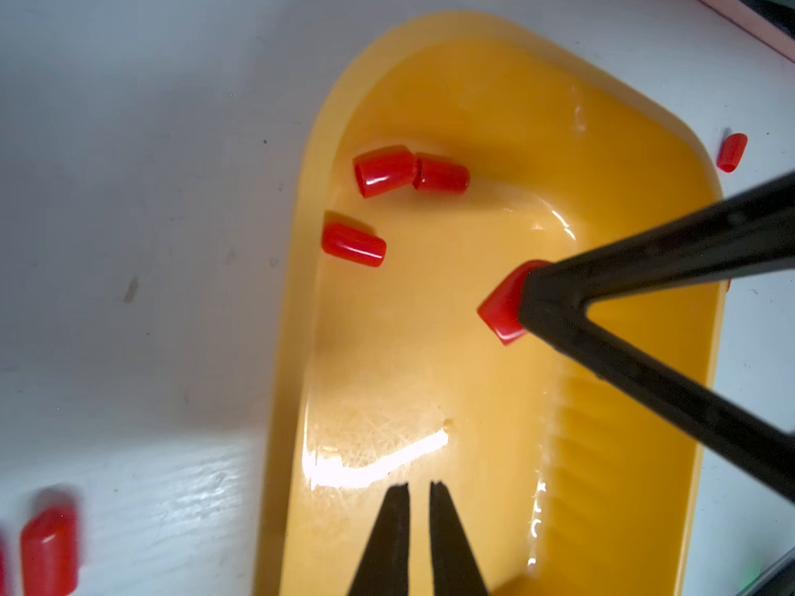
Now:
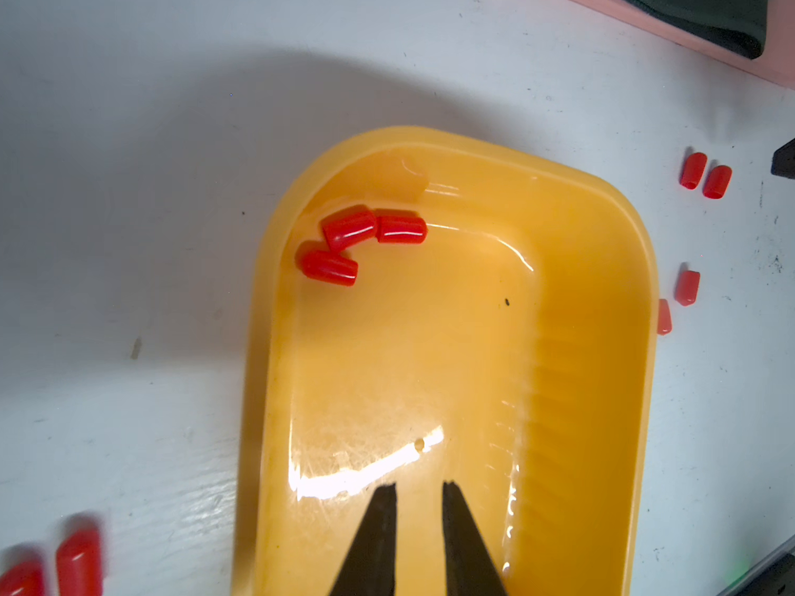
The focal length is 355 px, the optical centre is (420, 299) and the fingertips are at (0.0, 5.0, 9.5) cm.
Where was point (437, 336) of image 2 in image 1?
[472, 306]
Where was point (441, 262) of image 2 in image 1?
[480, 224]
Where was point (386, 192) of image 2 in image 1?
[429, 132]
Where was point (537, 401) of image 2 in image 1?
[574, 385]
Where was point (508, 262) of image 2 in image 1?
[549, 228]
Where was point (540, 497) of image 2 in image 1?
[574, 490]
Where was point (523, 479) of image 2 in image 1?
[553, 470]
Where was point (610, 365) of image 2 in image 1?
[668, 342]
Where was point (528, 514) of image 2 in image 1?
[558, 508]
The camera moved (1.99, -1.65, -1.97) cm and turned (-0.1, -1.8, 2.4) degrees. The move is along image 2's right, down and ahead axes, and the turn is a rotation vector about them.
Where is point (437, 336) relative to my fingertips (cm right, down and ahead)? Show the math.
In image 1: (472, 306)
Lens distortion: small
Without the rotation = (472, 306) rotated by (0.1, 1.8, -2.4) degrees = (484, 303)
Disparity in x = 484 - 437 = 47 px
Pixels from centre = 484 - 420 = 64 px
Depth = (focal length * move right - pixels from centre * move ahead) / disparity = (355 * 1.99 - 64 * (-1.97)) / 47 = (706.45 - (-126.08)) / 47 = 832.53 / 47 = 17.7 cm
Right of the camera = (x - centre x) * depth / focal length = (437 - 420) * 17.7 / 355 = 0.8 cm
Down from the camera = (y - centre y) * depth / focal length = (336 - 299) * 17.7 / 355 = 1.8 cm
From the fingertips = (right, down, depth) - fingertips = (0.8, 1.8, 17.7) - (0.0, 5.0, 9.5) = (0.8, -3.2, 8.2) cm
Between the fingers? no
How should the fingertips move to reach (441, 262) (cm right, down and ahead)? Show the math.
In image 1: (480, 224)
Lens distortion: small
Without the rotation = (480, 224) rotated by (0.1, 1.8, -2.4) degrees = (488, 220)
Disparity in x = 488 - 441 = 47 px
Pixels from centre = 488 - 420 = 68 px
Depth = (focal length * move right - pixels from centre * move ahead) / disparity = (355 * 1.99 - 68 * (-1.97)) / 47 = (706.45 - (-133.96)) / 47 = 840.41 / 47 = 17.9 cm
Right of the camera: about 1.1 cm
Down from the camera: about -1.7 cm
From the fingertips = (right, down, depth) - fingertips = (1.1, -1.7, 17.9) - (0.0, 5.0, 9.5) = (1.1, -6.7, 8.4) cm
Between the fingers? no
